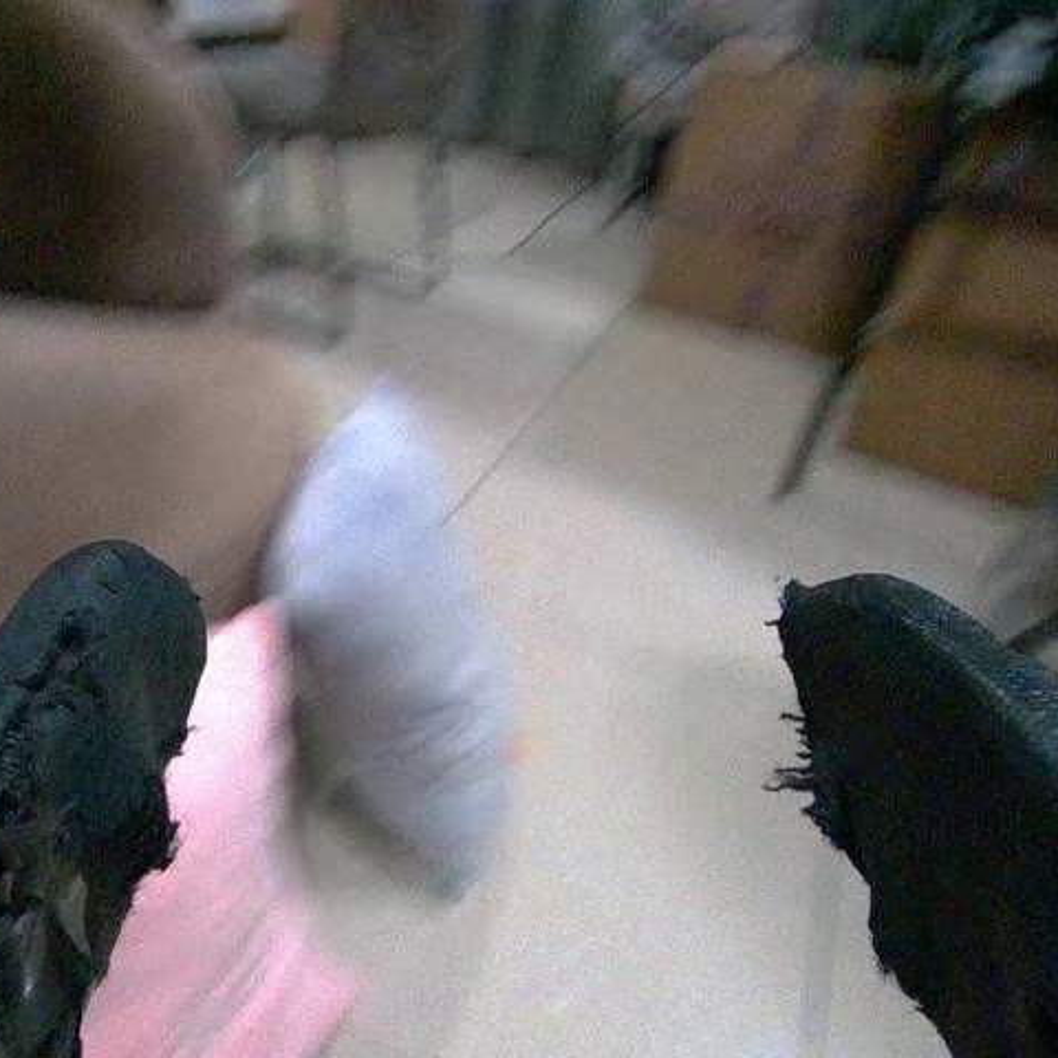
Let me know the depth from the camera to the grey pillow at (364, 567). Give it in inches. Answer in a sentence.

The grey pillow at (364, 567) sits 24 inches from the camera.

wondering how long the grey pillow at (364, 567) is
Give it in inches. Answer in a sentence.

In the real world, the longest dimension of the grey pillow at (364, 567) is about 16 inches.

